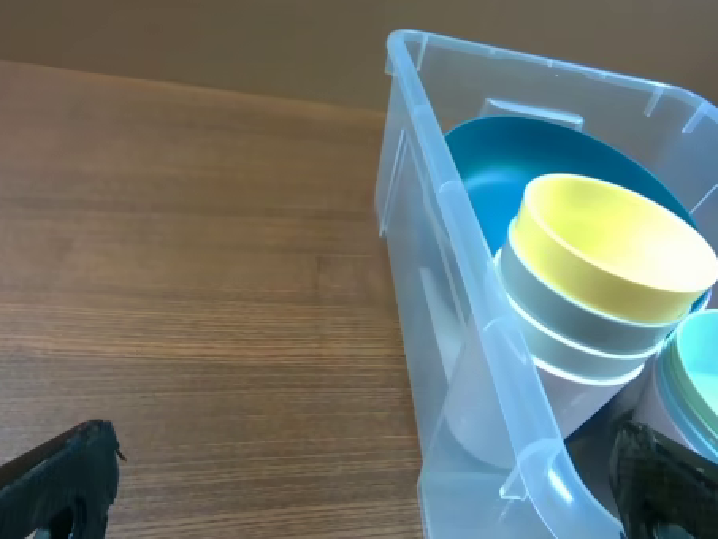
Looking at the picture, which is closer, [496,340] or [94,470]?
[94,470]

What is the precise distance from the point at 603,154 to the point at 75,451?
0.419 m

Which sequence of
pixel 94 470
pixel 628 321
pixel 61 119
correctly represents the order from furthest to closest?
pixel 61 119 → pixel 628 321 → pixel 94 470

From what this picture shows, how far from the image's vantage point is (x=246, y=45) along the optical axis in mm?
541

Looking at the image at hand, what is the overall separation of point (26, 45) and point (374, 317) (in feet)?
1.513

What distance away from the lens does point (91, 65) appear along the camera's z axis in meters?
0.533

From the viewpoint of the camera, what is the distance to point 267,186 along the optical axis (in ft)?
1.437

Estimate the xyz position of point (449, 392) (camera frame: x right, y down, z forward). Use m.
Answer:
(0.039, 0.053, 0.224)

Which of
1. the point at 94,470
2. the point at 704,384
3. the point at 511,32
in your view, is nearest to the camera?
the point at 94,470

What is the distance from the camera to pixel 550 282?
19.2 centimetres

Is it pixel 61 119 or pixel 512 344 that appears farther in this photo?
pixel 61 119

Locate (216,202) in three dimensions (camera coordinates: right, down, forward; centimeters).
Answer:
(-11.2, -5.3, 40.6)

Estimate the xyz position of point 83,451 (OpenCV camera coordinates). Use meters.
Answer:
(-0.046, 0.030, 0.085)

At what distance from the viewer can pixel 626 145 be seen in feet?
1.479

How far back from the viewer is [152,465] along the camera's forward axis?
238mm

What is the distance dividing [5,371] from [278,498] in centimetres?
15.2

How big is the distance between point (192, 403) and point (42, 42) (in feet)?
1.472

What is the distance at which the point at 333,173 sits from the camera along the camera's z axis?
47.5 centimetres

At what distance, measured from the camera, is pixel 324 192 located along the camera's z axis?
0.446 m

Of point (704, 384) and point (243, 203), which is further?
point (243, 203)

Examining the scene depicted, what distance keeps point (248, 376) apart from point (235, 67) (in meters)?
0.392

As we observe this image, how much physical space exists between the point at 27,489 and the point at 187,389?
0.208m

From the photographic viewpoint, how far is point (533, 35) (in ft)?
1.890
